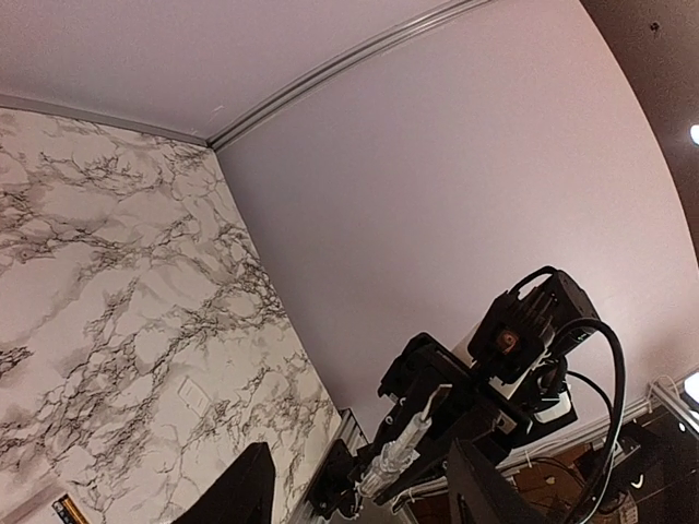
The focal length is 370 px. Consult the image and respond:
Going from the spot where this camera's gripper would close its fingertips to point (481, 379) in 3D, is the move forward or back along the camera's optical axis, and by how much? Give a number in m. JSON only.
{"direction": "forward", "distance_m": 0.127}

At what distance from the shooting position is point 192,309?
0.532 m

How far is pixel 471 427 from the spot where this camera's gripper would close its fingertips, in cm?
12.3

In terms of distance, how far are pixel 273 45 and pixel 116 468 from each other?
0.698 metres

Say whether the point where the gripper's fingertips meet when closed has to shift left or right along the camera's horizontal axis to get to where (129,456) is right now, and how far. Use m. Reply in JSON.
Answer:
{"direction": "left", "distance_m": 0.252}

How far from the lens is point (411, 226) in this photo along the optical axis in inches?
30.04

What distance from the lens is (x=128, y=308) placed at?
16.30 inches

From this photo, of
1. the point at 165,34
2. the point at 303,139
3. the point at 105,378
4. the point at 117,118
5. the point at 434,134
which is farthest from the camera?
the point at 303,139

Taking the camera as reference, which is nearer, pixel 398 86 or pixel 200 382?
pixel 200 382

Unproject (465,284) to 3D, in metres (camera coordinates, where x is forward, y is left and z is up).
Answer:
(0.754, -0.230, -0.030)

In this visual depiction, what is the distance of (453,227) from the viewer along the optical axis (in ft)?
2.441

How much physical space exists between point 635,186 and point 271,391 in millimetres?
856

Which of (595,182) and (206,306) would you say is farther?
(595,182)

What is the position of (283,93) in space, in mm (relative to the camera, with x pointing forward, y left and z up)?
(761, 165, 400)

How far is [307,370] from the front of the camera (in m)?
0.769

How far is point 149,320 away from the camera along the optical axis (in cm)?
44.0

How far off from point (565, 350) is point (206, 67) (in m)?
0.668

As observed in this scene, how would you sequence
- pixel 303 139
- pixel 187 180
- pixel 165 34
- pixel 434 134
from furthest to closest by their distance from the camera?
pixel 303 139, pixel 434 134, pixel 187 180, pixel 165 34

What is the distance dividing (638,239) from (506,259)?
12.56 inches

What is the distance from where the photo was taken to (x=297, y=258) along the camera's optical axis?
2.706 feet

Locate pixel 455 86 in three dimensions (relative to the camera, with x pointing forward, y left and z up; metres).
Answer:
(0.702, -0.213, 0.391)

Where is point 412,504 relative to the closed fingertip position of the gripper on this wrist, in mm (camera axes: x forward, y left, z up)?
(797, -157, -610)

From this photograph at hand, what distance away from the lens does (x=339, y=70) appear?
73.8cm

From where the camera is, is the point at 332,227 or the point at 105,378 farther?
the point at 332,227

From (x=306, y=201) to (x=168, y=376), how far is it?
49.5 cm

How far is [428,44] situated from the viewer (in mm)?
701

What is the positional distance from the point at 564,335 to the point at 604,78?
2.388 ft
